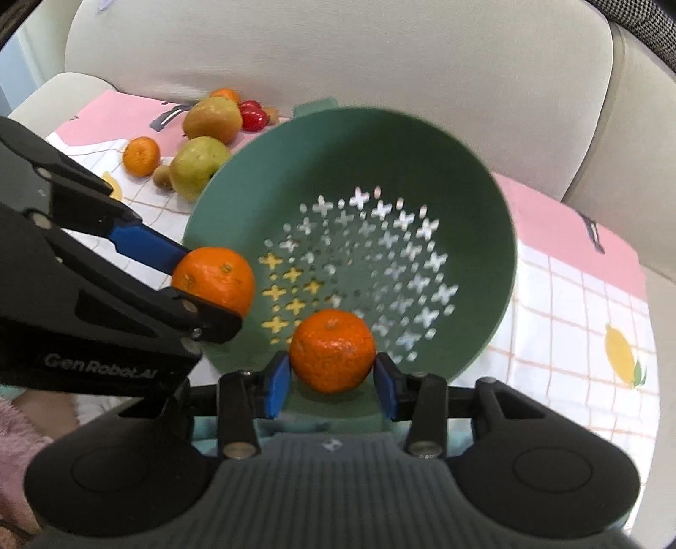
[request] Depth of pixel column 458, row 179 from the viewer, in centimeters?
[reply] 19 centimeters
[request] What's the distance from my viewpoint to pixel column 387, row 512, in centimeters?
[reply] 4 centimeters
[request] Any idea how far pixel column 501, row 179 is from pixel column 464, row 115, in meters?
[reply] 0.09 meters
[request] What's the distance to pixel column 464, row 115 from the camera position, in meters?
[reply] 0.31 meters
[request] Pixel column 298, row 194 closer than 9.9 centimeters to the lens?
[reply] nope
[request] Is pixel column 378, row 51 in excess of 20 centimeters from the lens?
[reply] yep
